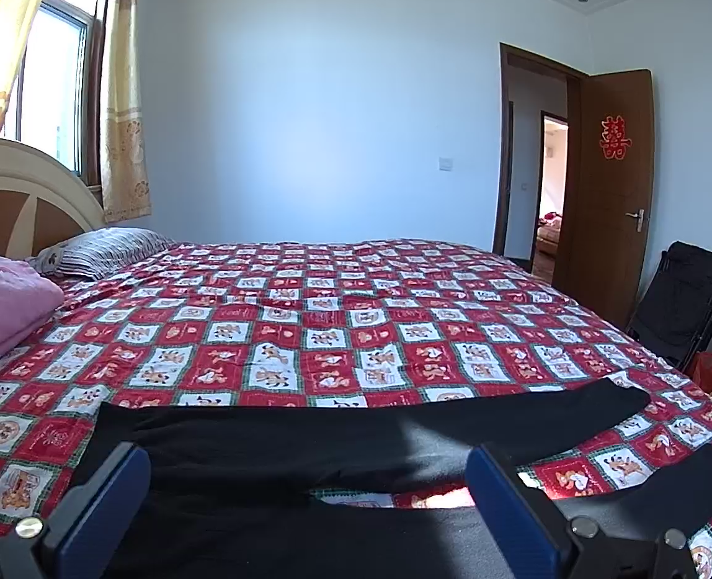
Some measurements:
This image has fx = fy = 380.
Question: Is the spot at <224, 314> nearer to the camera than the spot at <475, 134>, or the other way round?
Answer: the spot at <224, 314>

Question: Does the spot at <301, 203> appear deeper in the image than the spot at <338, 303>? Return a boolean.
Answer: true

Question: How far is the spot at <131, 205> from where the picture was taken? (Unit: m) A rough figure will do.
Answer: 1.7 metres

